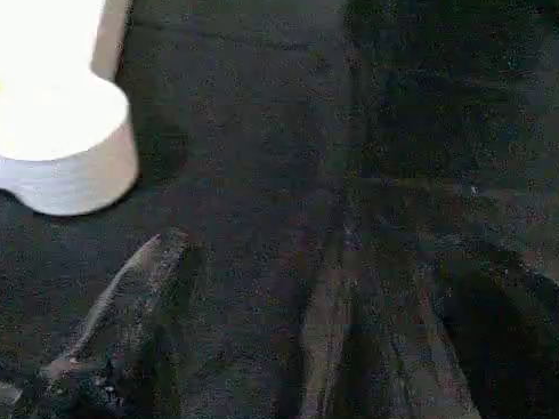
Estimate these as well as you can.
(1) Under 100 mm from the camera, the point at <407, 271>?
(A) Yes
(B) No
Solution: B
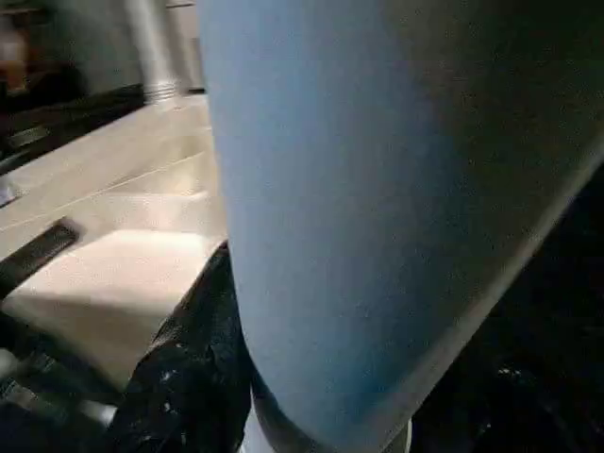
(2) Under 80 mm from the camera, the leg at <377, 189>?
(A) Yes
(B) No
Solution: A
